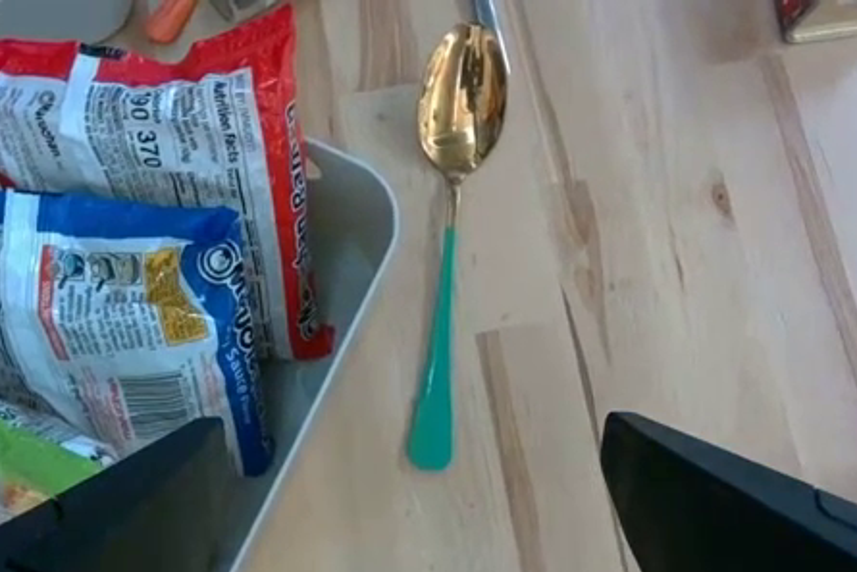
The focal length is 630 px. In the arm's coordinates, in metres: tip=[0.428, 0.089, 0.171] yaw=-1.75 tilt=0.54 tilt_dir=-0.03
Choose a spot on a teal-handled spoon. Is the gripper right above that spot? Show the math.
Teal-handled spoon: pixel (440, 363)
Where the gripper would land: (429, 454)
Offset right in the image ≈ 0.005 m
Offset up in the image ≈ 0.041 m
Image right, in the arm's axes = (cos(yaw), sin(yaw)) = (cos(-1.75), sin(-1.75)) = (-0.178, -0.984)
Image up, in the arm's axes = (-sin(yaw), cos(yaw)) = (0.984, -0.178)
Move = offset right × image right + offset up × image up = 0.005 × (-0.178, -0.984) + 0.041 × (0.984, -0.178) = (0.039, -0.012) m
New position = tip + move = (0.428, 0.089) + (0.039, -0.012) = (0.467, 0.077) m
Distance to move = √(0.039² + (-0.012)²) = 0.041 m
Lined up (within 0.02 m)? 0.041 ≥ 0.02, so no
